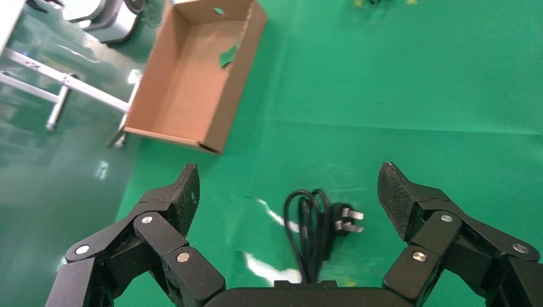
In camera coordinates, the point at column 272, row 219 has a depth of 36.5 cm.
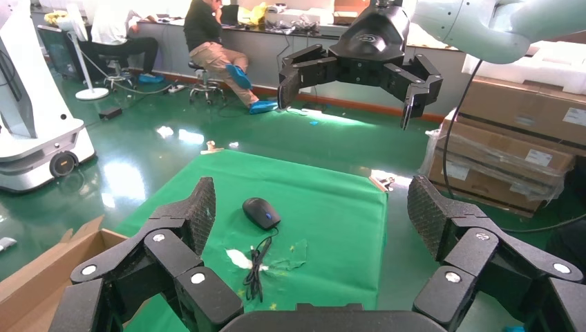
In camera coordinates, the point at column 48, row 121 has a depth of 112.8 cm.
